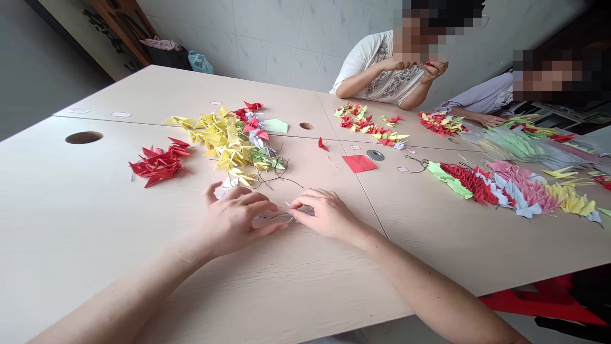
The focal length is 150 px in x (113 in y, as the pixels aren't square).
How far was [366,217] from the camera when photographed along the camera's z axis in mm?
324

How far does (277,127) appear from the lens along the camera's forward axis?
1.548ft

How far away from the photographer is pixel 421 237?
1.047 ft

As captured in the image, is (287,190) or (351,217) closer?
(351,217)

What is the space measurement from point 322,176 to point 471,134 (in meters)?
1.043

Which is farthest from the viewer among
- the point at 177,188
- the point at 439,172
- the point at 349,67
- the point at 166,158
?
the point at 349,67

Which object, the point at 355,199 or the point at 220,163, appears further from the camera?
the point at 355,199

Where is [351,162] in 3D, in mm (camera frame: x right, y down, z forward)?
(149, -39, 437)

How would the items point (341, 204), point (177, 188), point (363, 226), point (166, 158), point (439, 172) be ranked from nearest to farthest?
point (363, 226)
point (341, 204)
point (177, 188)
point (166, 158)
point (439, 172)

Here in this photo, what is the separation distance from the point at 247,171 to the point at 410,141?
691 mm

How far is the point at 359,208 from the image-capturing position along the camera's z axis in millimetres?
337

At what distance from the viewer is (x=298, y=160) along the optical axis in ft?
1.302

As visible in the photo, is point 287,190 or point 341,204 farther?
point 287,190

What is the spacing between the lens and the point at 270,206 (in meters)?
0.241

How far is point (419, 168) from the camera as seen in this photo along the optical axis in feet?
1.632

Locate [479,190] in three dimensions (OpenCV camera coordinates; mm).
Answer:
(554, 72, 463)

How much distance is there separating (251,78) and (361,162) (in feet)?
5.930

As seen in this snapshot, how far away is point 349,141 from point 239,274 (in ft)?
1.750

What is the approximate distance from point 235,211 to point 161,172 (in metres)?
0.204

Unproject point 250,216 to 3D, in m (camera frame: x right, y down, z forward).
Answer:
(-0.068, 0.079, 0.203)

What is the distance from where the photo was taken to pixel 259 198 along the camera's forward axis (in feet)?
0.817

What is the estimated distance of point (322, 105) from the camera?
0.700m

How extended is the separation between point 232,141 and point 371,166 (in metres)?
0.382
